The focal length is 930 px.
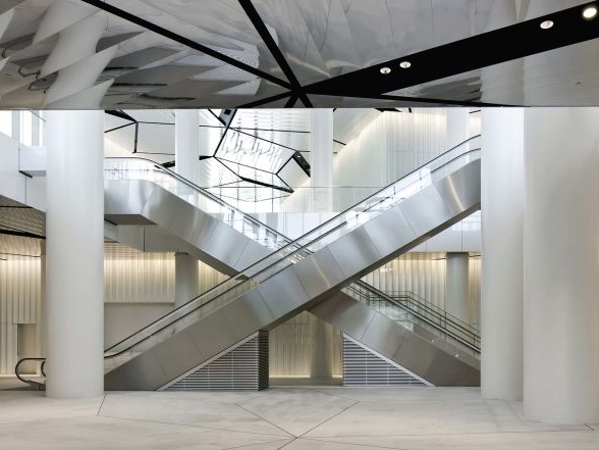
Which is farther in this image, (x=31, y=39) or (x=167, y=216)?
(x=167, y=216)

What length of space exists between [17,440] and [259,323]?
9.13 m

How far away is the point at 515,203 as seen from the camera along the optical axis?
55.0ft

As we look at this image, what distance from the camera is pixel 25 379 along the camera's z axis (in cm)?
2479

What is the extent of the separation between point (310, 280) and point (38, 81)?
37.8 feet

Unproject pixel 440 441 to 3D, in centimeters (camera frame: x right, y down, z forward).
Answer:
(167, 256, 1086)

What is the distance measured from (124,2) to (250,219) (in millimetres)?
17633

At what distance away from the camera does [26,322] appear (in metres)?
33.8

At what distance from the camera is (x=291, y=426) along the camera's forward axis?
13.0m

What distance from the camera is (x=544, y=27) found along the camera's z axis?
7425 mm

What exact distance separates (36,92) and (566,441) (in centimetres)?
712

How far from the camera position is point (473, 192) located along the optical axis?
63.4ft

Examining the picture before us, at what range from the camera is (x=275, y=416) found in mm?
14469

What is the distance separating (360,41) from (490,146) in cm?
965

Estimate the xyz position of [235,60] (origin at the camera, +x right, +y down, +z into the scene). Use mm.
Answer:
(-585, -1518, 8647)

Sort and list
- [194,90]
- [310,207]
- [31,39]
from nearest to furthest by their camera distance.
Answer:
[31,39] → [194,90] → [310,207]

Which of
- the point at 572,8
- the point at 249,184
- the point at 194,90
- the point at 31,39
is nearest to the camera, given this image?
the point at 572,8

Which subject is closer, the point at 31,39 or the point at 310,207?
the point at 31,39

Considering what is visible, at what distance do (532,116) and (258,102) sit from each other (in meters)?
4.42

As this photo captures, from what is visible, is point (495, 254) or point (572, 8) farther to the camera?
point (495, 254)

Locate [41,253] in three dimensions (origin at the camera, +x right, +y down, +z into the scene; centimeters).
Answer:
(-831, 92, 3070)

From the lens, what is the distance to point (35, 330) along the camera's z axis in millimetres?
35031

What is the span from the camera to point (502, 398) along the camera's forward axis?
1677cm
